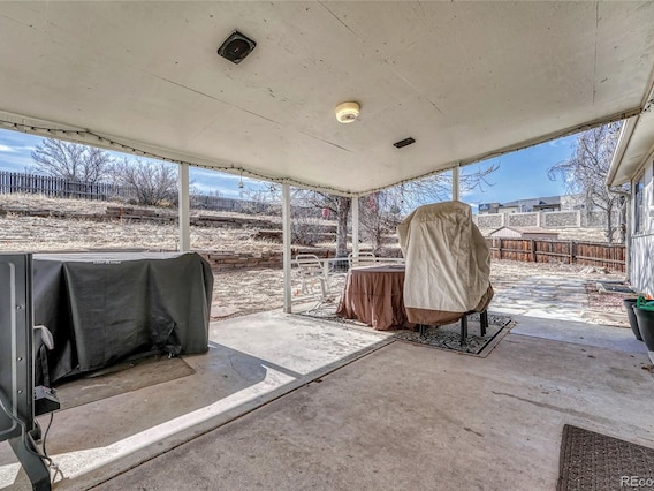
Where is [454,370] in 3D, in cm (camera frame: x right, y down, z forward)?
(107, 105, 264)

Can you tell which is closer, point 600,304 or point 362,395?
point 362,395

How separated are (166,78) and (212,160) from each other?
1.76m

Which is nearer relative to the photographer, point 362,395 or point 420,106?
point 362,395

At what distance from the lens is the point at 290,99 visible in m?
2.91

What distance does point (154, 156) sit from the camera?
146 inches

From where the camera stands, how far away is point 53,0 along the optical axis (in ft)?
5.61

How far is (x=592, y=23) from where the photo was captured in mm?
2101

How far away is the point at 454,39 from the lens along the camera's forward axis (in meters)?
2.21

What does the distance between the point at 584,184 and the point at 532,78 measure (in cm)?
1392

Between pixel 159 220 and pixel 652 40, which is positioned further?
pixel 159 220

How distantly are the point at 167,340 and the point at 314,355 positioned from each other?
4.75 feet

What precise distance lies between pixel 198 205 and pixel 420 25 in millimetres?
9998

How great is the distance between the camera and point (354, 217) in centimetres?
659

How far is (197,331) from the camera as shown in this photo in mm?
3141

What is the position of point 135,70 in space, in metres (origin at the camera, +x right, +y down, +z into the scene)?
(-1.42, -1.29, 2.33)

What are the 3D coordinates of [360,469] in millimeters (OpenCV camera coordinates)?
(164, 1073, 1505)

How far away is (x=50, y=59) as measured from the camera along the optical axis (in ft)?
7.01

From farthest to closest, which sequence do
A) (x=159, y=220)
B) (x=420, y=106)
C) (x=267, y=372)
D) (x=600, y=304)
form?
(x=159, y=220) → (x=600, y=304) → (x=420, y=106) → (x=267, y=372)

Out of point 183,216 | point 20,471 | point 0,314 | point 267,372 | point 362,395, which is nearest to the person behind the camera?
point 0,314

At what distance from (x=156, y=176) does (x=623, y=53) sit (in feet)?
33.3

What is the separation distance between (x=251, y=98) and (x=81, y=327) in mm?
2413

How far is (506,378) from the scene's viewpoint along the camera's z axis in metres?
2.47
